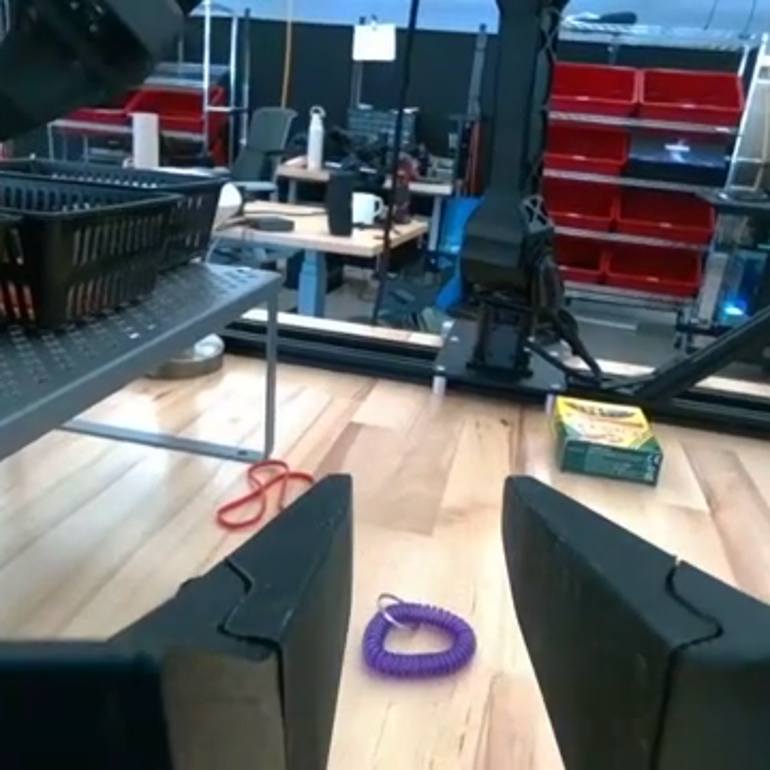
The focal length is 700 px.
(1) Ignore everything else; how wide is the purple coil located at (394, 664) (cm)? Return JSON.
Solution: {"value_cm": 5.3}
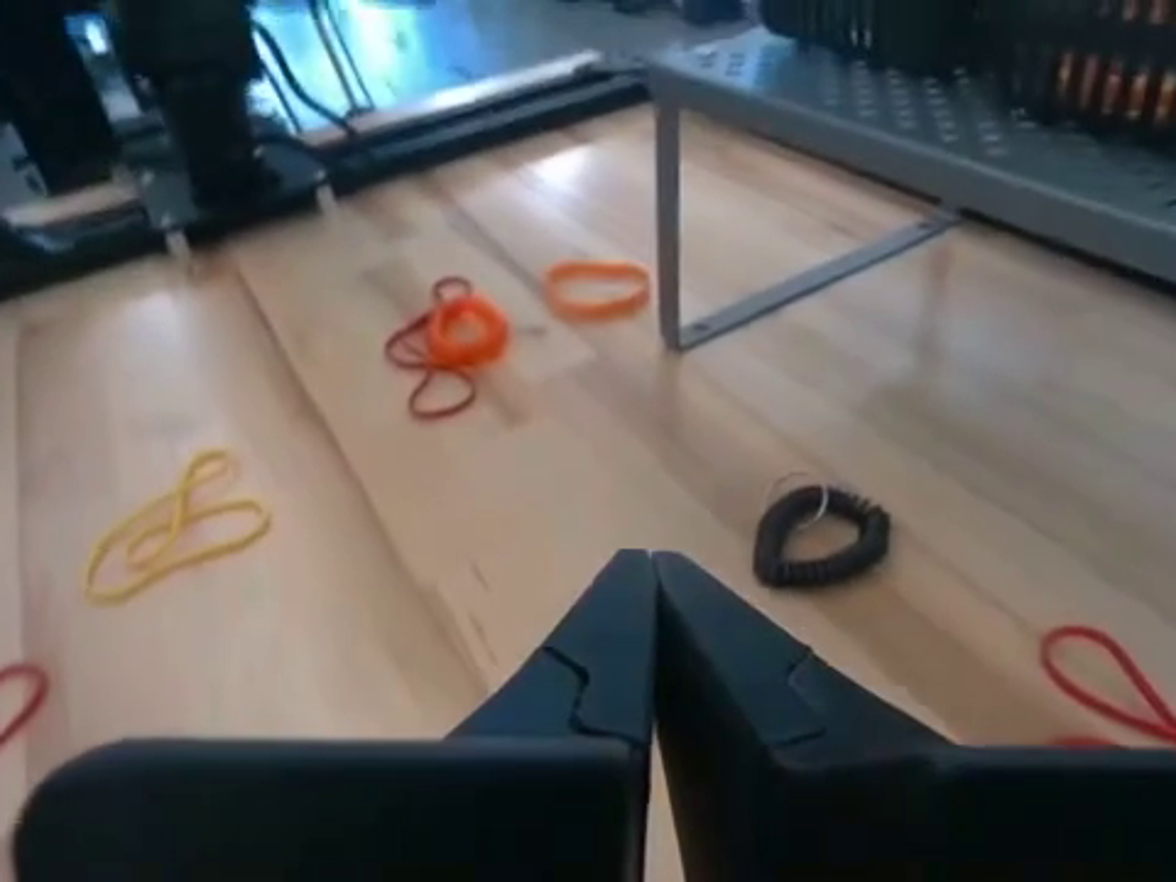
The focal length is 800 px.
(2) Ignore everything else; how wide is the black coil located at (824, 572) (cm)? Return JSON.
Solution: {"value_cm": 4.6}
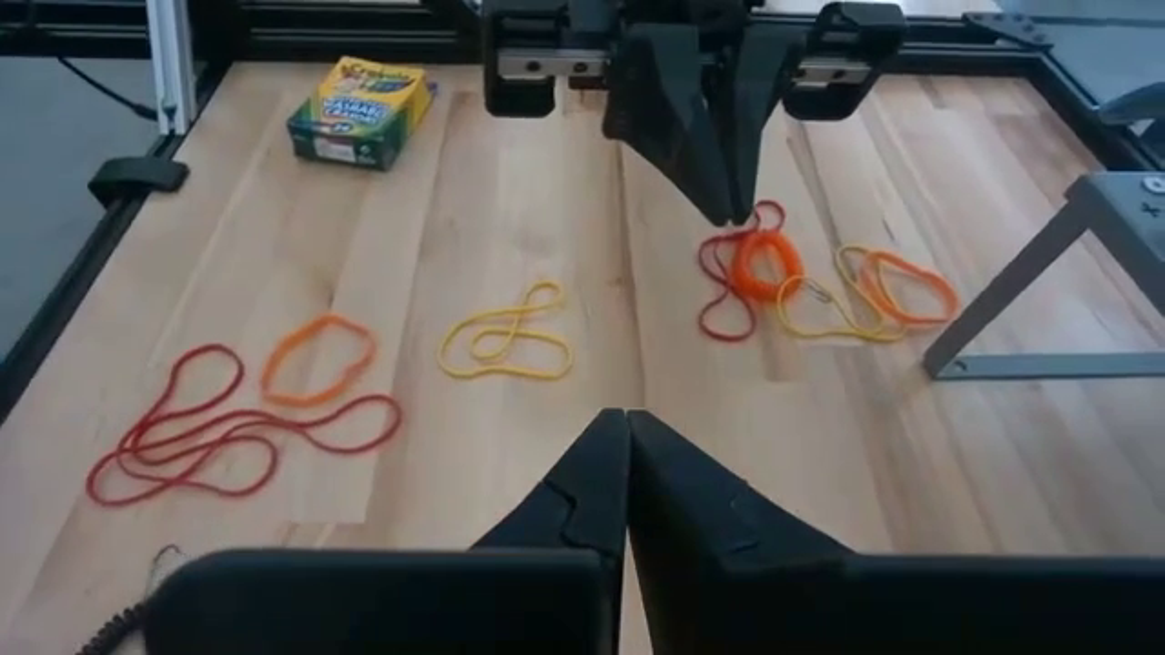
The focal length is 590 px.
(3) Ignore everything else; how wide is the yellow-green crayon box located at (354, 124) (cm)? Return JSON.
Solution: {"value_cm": 8.3}
